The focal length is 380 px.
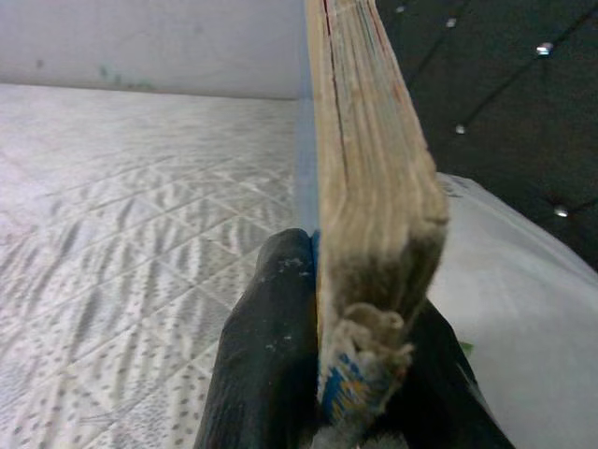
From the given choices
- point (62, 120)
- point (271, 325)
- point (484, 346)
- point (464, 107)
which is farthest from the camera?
point (62, 120)

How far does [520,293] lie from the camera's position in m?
0.392

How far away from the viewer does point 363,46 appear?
0.277ft

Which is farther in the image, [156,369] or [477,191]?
[477,191]

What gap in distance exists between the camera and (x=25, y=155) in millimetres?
841

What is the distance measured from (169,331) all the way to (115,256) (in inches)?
7.31

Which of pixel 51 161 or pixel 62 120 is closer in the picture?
pixel 51 161

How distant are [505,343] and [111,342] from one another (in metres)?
0.457

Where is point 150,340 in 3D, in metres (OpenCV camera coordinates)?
(-0.197, 0.150, 0.496)

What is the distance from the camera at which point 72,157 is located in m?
0.858

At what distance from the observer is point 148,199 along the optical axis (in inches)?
29.63

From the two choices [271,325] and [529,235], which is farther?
[529,235]

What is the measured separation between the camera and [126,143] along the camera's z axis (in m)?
0.937

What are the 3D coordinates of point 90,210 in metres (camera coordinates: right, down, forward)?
(-0.395, -0.029, 0.707)

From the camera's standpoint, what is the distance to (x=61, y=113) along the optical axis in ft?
3.435

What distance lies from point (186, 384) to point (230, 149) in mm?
652

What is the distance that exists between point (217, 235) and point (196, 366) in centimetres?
26.7

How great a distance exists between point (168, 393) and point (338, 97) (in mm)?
457

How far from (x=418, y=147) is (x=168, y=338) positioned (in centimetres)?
50.4

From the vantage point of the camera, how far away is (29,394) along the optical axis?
0.423 m

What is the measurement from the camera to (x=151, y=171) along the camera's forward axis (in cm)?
84.2

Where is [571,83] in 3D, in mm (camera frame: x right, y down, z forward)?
(370, -194, 515)

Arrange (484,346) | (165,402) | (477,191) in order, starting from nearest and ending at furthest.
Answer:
(484,346) < (165,402) < (477,191)
